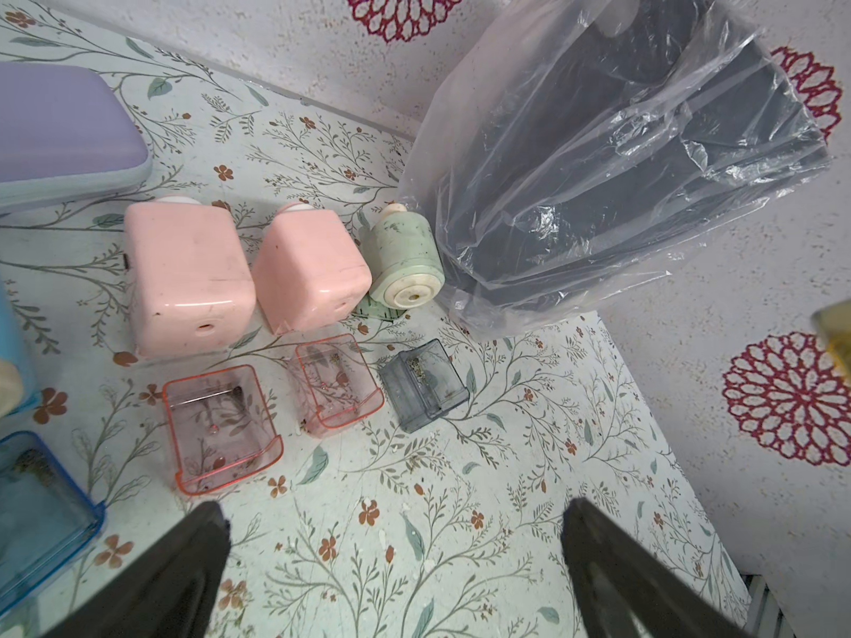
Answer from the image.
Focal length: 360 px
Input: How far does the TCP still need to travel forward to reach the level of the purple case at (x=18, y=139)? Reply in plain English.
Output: The purple case at (x=18, y=139): 15.2 centimeters.
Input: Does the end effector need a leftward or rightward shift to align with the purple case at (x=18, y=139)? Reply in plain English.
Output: Left.
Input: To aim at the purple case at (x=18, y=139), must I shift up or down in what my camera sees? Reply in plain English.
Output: Up.
